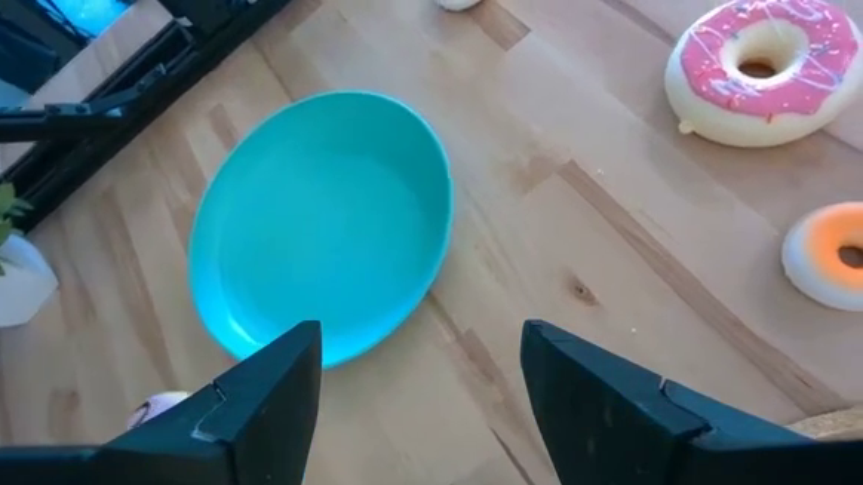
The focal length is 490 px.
- find the forward offset of the tiny orange donut at pixel <825, 235> from the fingertips along the approach axis
Answer in a sentence.
- Along the gripper's pointing direction, the tiny orange donut at pixel <825, 235> lies ahead of the fingertips by 10.9 cm.
- What is the remaining forward travel for the fingers to reach the pink-iced donut at pixel <742, 106>? Answer in a sentence.
- For the fingertips to be even with the pink-iced donut at pixel <742, 106>, the arm must advance 15.2 cm.
- lateral/vertical alignment correction for the pink-iced donut at pixel <742, 106>
Answer in a sentence.
- Pointing the fingers straight at the pink-iced donut at pixel <742, 106> calls for a shift of 16.4 cm to the right and 4.6 cm up.
- is the gripper right of the tiny orange donut at pixel <825, 235>
Yes or no?
- no
